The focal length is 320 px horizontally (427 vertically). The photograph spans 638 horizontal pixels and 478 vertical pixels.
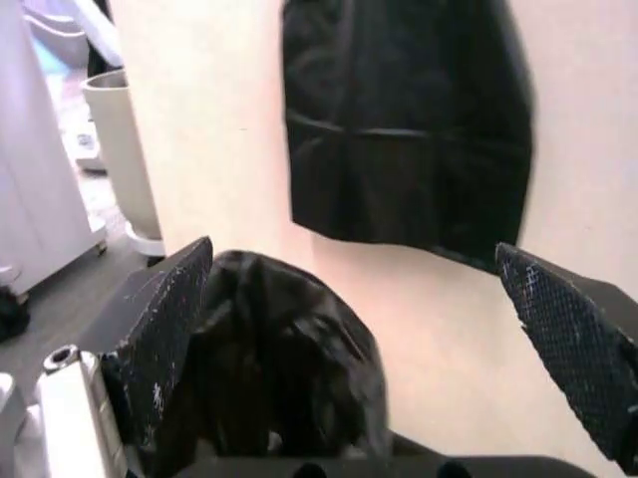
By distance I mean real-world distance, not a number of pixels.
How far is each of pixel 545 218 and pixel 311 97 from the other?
311 millimetres

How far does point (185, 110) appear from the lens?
0.582 meters

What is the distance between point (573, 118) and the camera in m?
0.342

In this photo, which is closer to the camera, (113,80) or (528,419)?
(528,419)

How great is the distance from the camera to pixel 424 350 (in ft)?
1.803

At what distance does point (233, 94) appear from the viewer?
52.5cm

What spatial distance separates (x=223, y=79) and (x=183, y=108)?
108 millimetres

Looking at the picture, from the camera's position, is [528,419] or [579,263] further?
[528,419]

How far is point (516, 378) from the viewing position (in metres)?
0.488

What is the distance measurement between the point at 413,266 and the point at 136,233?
1.090 metres

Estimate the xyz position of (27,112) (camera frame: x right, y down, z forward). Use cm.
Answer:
(-91.6, -31.0, 101.5)

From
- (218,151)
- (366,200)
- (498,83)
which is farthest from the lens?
(218,151)

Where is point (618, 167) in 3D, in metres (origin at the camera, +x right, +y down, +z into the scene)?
(0.322, -0.060, 0.341)

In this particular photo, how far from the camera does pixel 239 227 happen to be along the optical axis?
64.3cm

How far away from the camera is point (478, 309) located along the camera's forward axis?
1.568 ft

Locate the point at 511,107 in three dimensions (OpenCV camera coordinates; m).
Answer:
(0.201, -0.104, 0.328)

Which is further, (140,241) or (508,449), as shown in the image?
(140,241)

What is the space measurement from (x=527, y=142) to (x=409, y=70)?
0.137m

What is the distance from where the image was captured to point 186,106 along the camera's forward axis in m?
0.576

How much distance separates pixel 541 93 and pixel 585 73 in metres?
0.037

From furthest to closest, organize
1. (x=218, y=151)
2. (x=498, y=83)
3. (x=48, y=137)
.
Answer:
(x=48, y=137), (x=218, y=151), (x=498, y=83)

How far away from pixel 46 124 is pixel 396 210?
4.033ft

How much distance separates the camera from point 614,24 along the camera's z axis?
0.992ft
